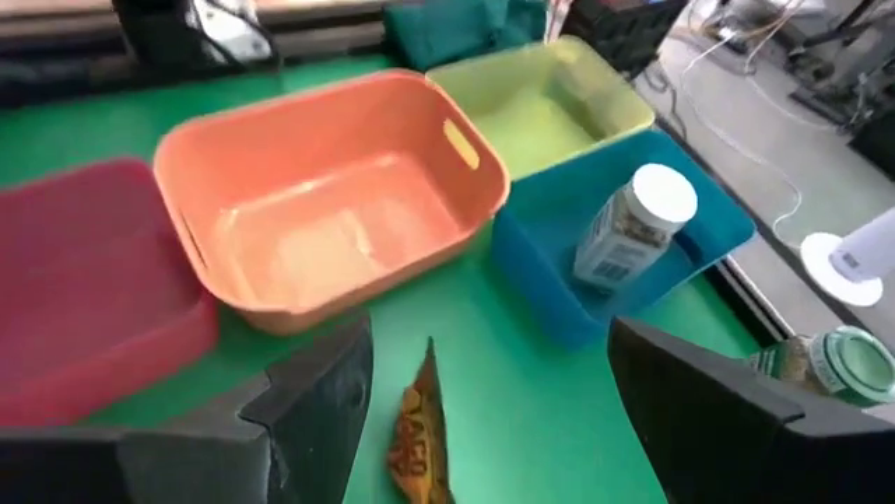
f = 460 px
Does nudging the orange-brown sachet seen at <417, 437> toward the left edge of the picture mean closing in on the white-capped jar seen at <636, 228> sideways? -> no
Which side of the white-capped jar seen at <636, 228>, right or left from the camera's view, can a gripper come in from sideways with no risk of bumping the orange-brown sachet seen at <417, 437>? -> right
